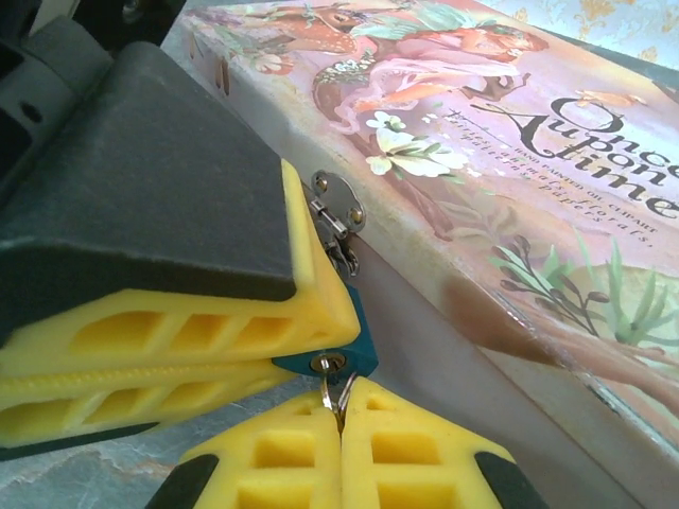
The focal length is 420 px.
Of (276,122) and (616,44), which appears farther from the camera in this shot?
(616,44)

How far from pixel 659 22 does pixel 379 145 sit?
469 millimetres

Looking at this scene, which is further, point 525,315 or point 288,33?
point 288,33

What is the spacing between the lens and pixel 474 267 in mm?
95

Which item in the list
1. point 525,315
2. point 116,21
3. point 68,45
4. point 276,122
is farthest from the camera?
point 276,122

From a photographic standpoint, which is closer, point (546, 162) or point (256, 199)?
point (256, 199)

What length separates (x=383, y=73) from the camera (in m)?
0.157

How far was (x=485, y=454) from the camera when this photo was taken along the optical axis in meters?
0.064

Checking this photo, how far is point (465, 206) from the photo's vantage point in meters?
0.109

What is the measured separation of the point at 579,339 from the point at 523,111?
0.315ft

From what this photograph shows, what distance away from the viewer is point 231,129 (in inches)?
2.85

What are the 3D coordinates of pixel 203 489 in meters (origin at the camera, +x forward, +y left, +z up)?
(0.056, 0.019, -0.033)

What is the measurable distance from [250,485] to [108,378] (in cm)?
2.6

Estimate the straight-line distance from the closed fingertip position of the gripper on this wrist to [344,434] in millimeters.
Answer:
23

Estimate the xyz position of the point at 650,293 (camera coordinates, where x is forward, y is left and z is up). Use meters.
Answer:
(0.094, -0.070, -0.010)

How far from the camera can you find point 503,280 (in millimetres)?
93

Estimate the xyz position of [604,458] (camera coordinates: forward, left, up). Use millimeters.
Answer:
(81, -51, -41)

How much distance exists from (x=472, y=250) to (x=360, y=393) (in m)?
0.042

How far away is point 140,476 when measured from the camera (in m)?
0.149

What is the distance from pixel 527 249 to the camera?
0.101 meters

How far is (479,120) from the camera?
141mm

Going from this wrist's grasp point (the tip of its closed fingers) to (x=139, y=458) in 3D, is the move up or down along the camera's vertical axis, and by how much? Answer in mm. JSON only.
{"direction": "down", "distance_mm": 42}

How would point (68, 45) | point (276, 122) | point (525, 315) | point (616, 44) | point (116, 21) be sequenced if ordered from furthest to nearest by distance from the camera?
point (616, 44) → point (276, 122) → point (116, 21) → point (525, 315) → point (68, 45)

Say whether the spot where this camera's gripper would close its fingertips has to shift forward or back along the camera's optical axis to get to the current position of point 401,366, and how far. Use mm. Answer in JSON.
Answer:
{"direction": "forward", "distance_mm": 28}

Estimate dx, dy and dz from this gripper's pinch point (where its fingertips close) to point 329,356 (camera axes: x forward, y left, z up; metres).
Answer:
(-0.003, 0.004, 0.012)

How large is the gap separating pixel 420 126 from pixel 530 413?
89 mm

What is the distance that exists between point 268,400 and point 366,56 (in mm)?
145
